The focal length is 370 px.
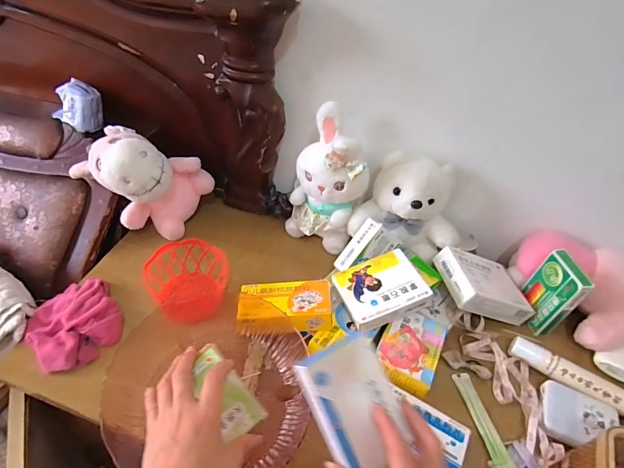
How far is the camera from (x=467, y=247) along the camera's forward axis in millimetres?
732

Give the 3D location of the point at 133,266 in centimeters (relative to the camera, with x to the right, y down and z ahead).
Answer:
(-33.4, 6.1, 66.3)

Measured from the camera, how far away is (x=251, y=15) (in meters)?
0.542

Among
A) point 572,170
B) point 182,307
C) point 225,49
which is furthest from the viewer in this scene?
point 572,170

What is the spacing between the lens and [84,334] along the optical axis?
518 mm

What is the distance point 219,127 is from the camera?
2.401 feet

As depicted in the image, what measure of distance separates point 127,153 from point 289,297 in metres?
0.345

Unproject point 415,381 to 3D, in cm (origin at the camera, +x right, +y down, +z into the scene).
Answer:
(13.7, 19.9, 52.2)

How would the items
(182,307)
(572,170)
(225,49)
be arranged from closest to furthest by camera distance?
(182,307) → (225,49) → (572,170)

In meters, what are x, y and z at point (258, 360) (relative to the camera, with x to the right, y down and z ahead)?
(-0.081, 0.185, 0.544)

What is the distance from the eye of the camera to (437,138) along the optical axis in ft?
2.235

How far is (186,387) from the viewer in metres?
0.365

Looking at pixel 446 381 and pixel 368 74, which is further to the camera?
pixel 368 74

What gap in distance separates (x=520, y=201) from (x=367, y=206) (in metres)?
0.304

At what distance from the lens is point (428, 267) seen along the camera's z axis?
67.5 centimetres

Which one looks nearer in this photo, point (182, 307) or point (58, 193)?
point (182, 307)

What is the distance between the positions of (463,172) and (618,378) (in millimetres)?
381

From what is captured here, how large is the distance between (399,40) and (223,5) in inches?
10.86

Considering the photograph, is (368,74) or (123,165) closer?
(123,165)

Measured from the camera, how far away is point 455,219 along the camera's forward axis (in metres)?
0.730

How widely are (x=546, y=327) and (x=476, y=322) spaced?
10.7 cm

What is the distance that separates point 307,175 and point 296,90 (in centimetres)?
15.8

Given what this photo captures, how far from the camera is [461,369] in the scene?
0.588 meters
